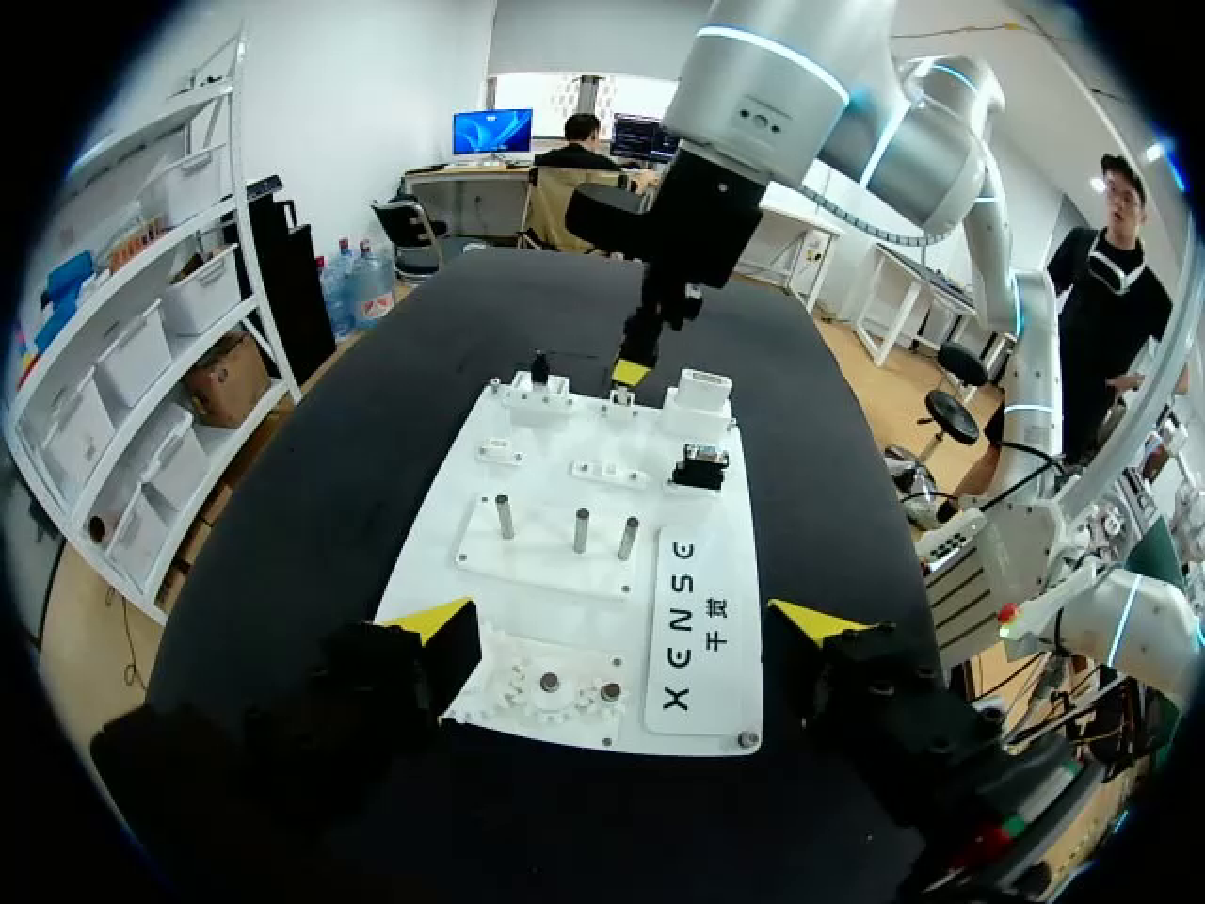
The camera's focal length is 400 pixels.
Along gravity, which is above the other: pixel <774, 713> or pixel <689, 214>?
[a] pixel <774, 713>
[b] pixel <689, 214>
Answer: b
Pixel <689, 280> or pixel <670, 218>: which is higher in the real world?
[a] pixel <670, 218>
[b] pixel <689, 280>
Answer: a
